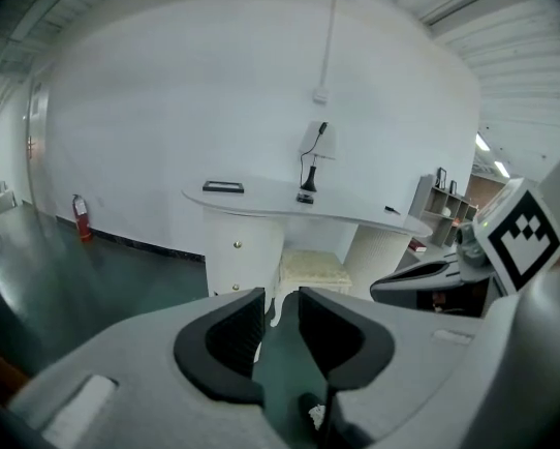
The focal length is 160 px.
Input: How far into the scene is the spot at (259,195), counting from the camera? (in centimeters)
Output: 60.1 centimeters
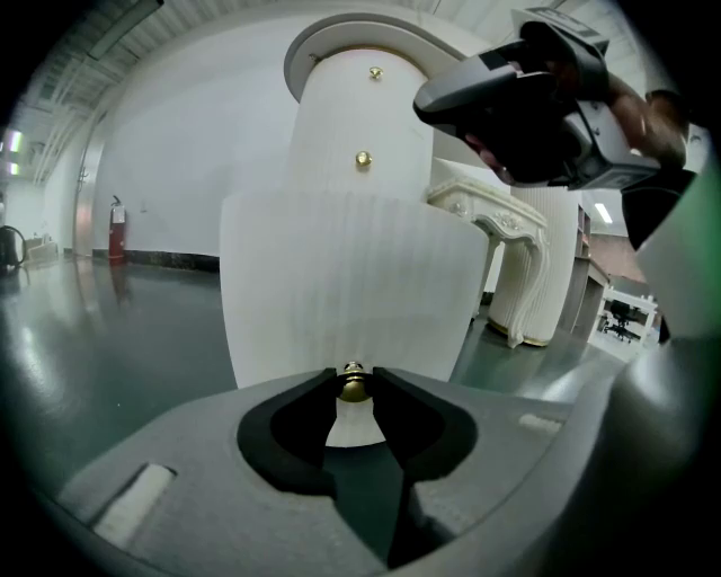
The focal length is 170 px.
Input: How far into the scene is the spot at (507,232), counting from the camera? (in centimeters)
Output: 34.3 centimeters
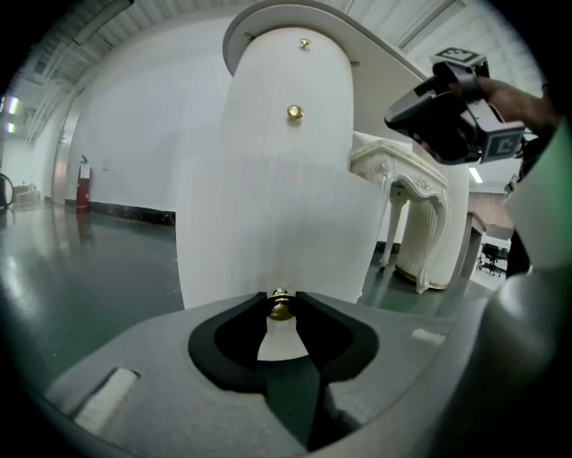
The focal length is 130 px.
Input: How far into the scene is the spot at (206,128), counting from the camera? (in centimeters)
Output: 61.2 centimeters
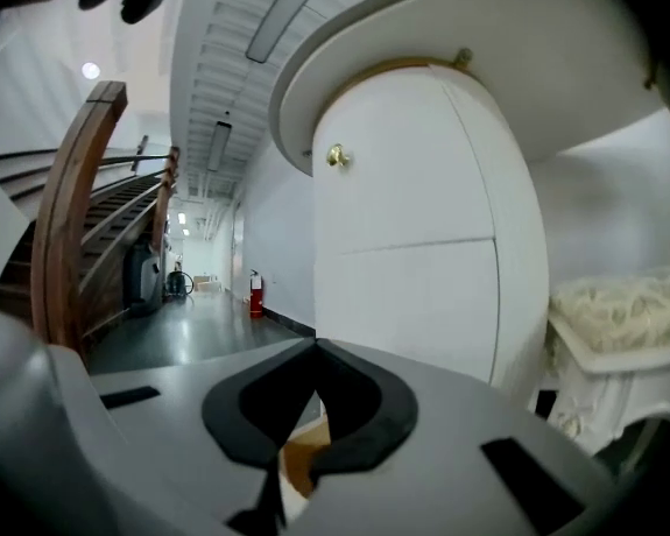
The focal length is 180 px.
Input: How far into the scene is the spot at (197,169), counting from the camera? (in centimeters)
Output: 262.7 centimeters
